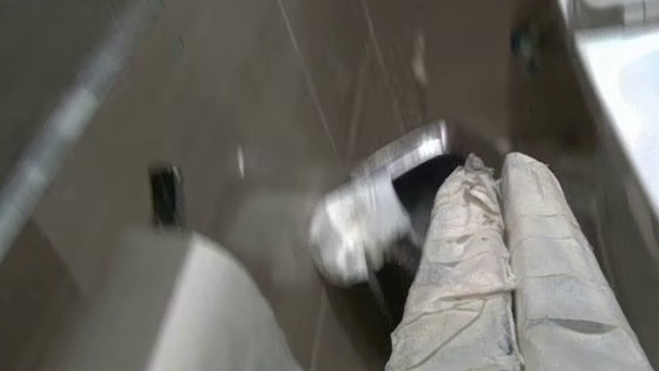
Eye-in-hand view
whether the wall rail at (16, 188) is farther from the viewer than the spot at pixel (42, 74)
No
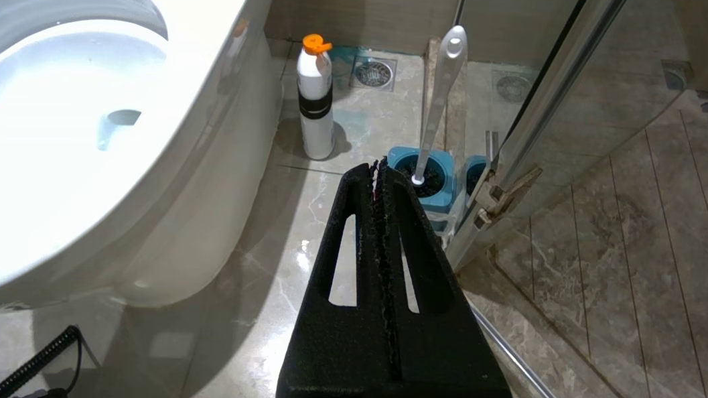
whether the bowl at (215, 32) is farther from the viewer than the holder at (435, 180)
No
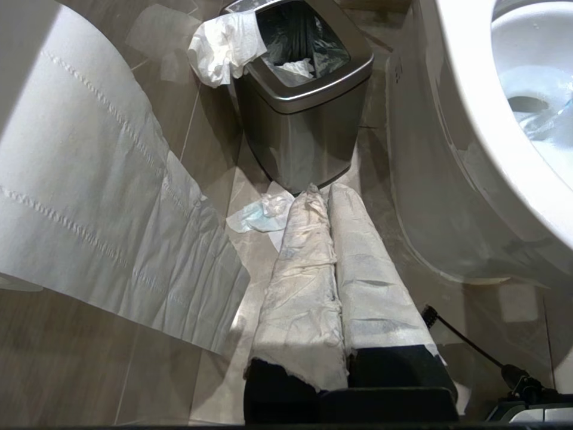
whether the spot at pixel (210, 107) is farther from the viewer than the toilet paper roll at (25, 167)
Yes
